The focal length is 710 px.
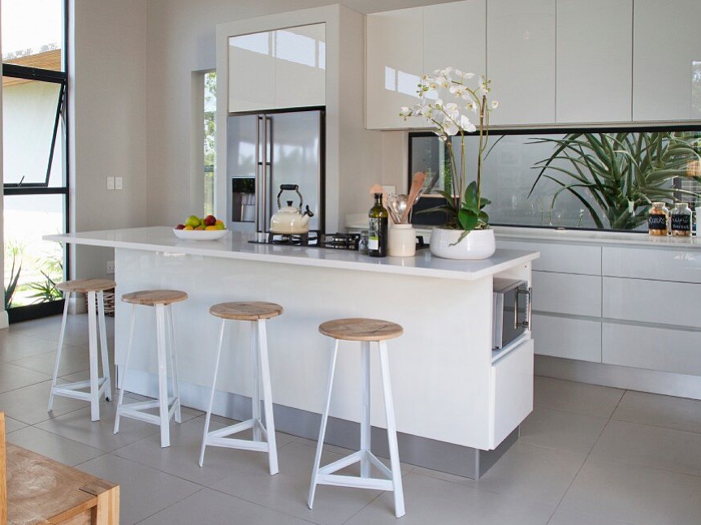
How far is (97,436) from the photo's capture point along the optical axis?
3.48m

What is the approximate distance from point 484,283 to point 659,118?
7.09ft

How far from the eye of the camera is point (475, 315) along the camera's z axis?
9.80 ft

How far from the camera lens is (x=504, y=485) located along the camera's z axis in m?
3.02

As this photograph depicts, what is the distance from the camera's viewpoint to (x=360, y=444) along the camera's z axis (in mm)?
3205

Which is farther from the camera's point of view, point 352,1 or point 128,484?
point 352,1

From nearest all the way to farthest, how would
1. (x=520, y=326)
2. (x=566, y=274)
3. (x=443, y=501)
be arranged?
(x=443, y=501), (x=520, y=326), (x=566, y=274)

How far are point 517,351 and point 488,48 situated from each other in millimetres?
2419

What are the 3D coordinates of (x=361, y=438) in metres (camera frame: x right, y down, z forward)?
(0.05, 0.73, 2.97)

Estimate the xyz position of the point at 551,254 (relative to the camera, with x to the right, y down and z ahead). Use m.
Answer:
(1.28, -0.05, 4.55)

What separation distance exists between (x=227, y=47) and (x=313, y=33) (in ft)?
2.96

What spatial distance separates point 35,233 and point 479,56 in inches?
161

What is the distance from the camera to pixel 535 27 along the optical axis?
184 inches

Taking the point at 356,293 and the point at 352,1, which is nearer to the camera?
the point at 356,293

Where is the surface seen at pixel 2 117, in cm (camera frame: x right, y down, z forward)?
(-284, -118, 567)

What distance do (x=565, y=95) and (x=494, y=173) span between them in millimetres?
969

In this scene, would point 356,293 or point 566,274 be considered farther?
point 566,274

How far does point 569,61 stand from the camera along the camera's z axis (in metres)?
4.57

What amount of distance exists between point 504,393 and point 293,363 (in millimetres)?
1012

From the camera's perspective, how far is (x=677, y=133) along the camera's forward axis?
186 inches

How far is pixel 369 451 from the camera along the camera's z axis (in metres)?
2.99

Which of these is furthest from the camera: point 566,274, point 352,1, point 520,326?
point 352,1

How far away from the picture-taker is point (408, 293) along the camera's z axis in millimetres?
3149
